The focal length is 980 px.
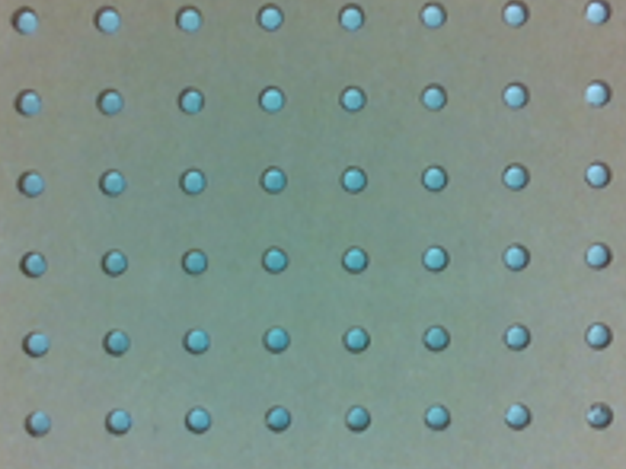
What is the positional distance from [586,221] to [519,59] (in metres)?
0.055

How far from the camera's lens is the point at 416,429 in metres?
0.309

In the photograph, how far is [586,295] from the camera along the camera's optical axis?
31.1cm

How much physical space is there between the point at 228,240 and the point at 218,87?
4.8 cm

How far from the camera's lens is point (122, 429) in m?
0.308

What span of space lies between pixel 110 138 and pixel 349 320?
0.094 metres

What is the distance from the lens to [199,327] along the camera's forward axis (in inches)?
12.10

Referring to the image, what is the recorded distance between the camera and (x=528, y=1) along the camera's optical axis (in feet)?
1.019

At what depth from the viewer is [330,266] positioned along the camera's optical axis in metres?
0.308

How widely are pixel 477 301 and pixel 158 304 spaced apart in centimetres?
10.1

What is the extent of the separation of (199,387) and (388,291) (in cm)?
6.7

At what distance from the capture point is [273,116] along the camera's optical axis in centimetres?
30.8

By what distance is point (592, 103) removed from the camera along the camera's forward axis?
31.2cm

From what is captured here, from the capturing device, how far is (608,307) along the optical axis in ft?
1.021

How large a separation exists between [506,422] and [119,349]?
0.409ft

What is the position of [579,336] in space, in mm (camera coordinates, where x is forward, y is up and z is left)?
(311, -32, -84)

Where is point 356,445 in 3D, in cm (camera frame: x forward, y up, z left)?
(30.9, -6.7, -1.4)

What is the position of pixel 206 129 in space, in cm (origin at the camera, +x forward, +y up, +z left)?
(30.7, 3.3, 3.4)
